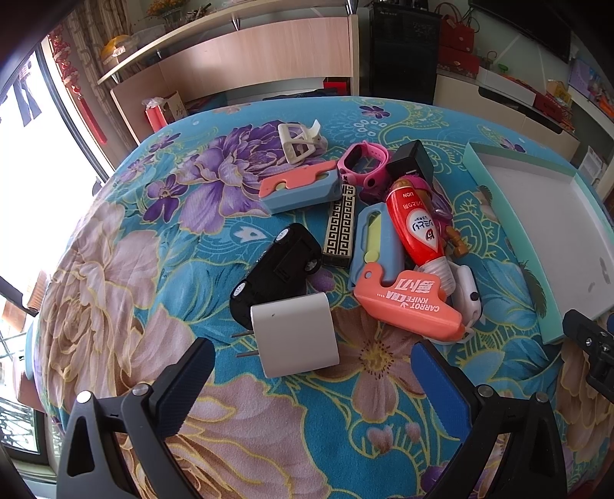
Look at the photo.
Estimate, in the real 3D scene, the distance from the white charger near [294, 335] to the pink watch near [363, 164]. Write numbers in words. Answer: nineteen centimetres
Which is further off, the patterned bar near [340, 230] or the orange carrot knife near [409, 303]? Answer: the patterned bar
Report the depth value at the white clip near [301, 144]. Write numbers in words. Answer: twenty-four centimetres
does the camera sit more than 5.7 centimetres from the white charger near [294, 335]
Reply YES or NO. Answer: YES
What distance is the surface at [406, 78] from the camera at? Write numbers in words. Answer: eighty-one centimetres
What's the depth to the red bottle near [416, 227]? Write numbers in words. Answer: thirteen centimetres
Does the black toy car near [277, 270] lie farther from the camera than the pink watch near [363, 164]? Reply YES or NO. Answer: NO
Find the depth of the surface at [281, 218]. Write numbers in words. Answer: twenty centimetres
